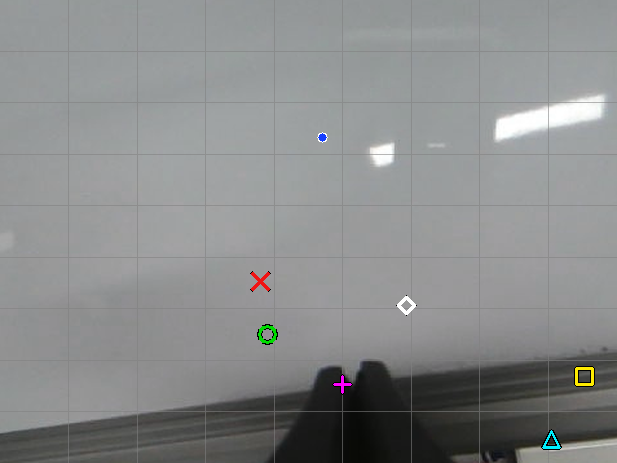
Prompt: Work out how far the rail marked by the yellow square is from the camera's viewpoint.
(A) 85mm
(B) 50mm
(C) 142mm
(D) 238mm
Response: (C) 142mm

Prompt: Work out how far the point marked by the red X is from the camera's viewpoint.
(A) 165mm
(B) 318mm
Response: (A) 165mm

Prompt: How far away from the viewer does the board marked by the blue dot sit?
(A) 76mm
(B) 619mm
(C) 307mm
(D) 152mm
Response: (D) 152mm

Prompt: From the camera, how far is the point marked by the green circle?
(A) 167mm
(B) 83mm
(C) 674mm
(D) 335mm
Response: (A) 167mm

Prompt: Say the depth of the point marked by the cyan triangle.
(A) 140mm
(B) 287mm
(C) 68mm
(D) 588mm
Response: (A) 140mm

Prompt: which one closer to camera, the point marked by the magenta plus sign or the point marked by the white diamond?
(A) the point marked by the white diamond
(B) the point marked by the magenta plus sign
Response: (B) the point marked by the magenta plus sign

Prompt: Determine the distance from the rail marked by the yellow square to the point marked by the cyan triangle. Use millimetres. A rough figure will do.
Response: 16mm

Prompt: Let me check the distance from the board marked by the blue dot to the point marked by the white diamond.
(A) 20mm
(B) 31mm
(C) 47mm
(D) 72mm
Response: (C) 47mm

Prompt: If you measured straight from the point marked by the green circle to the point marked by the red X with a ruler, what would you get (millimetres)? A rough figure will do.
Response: 14mm

